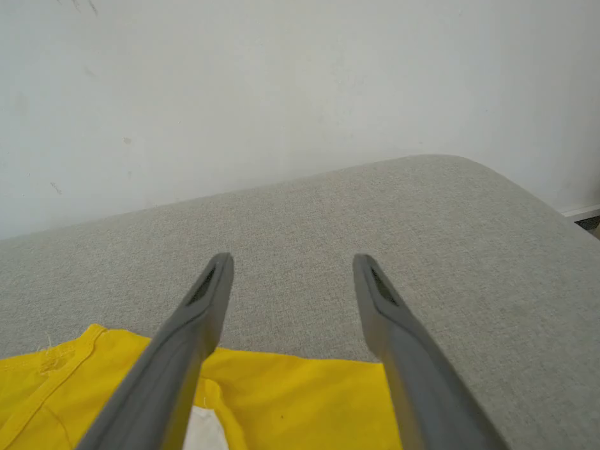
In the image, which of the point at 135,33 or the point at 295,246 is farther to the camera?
the point at 135,33

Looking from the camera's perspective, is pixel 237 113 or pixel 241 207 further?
pixel 237 113

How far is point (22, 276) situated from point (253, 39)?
1.124ft

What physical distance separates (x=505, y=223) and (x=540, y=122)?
0.377 m

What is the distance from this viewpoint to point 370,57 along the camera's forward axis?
1.348 feet

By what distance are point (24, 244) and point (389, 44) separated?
48.8 cm

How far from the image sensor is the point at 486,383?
169 mm

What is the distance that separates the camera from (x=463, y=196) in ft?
1.041

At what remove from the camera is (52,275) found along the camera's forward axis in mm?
264

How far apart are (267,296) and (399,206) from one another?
159 mm

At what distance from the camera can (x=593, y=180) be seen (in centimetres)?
64.6

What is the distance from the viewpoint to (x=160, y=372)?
0.064m

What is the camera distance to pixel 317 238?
10.67 inches

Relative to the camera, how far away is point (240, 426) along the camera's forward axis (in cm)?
15.2

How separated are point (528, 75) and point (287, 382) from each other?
0.558m

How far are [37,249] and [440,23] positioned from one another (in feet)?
1.763

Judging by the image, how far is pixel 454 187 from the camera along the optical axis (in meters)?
0.331

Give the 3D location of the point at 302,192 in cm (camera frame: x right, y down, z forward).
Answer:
(0.2, -3.6, 34.9)

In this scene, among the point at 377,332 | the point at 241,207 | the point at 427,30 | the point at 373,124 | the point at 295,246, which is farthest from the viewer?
the point at 373,124

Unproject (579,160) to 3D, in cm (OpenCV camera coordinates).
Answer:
(53.8, -12.4, 60.3)

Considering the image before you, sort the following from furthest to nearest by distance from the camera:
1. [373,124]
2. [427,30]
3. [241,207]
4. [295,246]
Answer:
[373,124] → [427,30] → [241,207] → [295,246]

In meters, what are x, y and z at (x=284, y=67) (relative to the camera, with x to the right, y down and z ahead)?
(-0.021, -0.199, 0.396)
